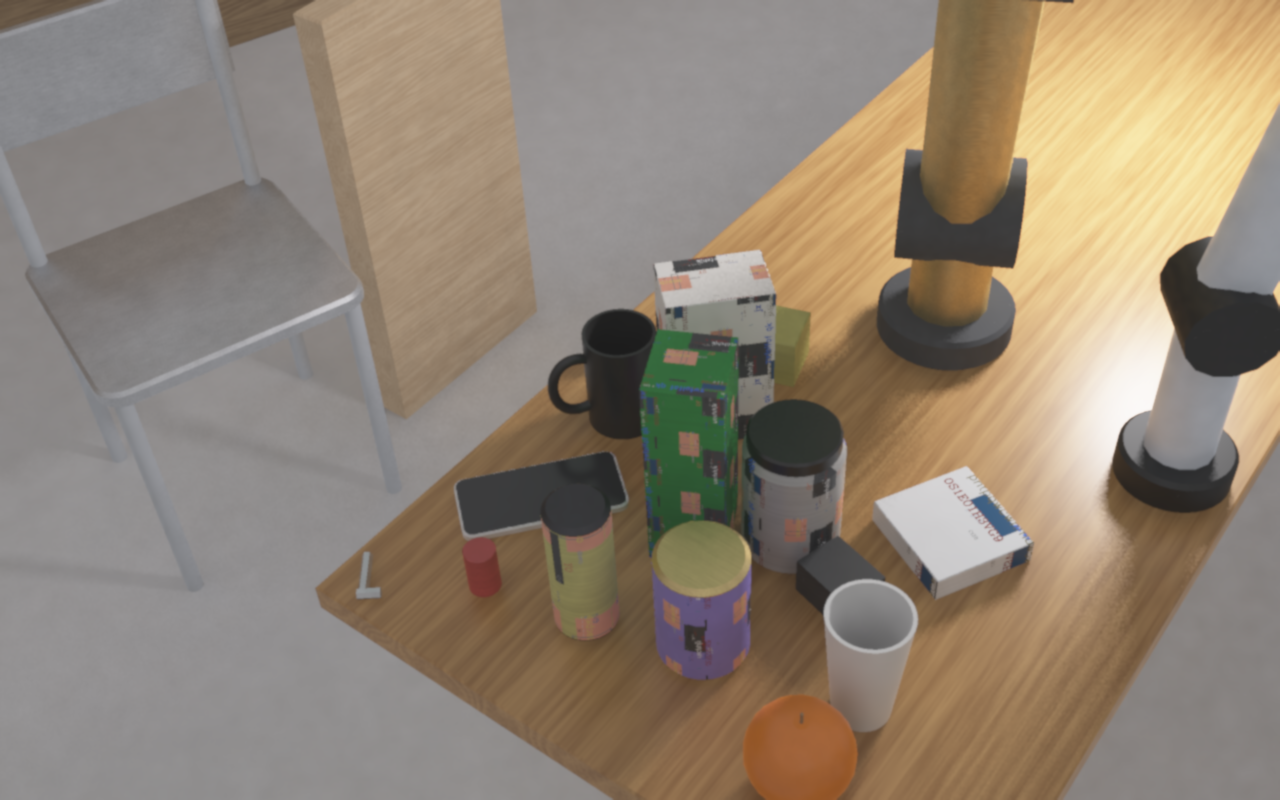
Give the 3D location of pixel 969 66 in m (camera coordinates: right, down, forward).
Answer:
(0.248, -0.251, 1.081)

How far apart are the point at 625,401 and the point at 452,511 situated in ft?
0.593

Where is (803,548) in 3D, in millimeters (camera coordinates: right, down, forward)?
(132, 120, 1162)

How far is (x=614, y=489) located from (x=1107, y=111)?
32.14 inches

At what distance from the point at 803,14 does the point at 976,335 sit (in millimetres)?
2625

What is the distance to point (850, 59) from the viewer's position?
3.610m

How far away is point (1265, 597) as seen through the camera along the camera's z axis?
233.2cm

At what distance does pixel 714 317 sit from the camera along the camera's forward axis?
1.202 meters

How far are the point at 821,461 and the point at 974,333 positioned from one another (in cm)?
31.8

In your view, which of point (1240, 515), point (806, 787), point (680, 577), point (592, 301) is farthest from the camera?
point (592, 301)

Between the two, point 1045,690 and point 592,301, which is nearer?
point 1045,690

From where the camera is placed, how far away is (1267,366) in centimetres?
134.8

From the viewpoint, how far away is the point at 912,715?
1.085 meters

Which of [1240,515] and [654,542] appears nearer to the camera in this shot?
[654,542]

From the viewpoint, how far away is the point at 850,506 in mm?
1242

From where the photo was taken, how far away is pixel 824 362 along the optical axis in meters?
1.378

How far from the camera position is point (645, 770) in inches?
41.76
